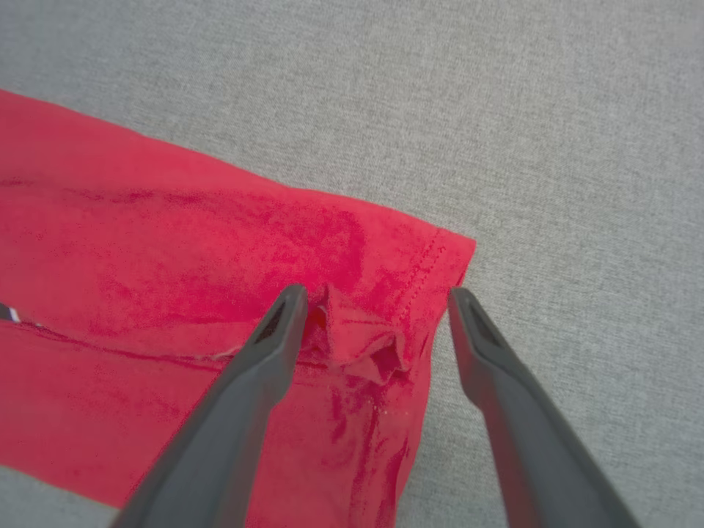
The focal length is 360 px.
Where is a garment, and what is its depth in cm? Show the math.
Pixel: (101, 255)
Endpoints: (81, 494), (188, 150)
Size in the image = √((188 − 81)² + (494 − 150)²) = 360 px
Physical size ≈ 13.8 cm
Depth = focal length × physical size / size in the image = 360 × 13.8 / 360 = 13.8 cm
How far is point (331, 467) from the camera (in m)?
0.130
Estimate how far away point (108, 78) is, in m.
0.164
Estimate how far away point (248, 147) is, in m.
0.158
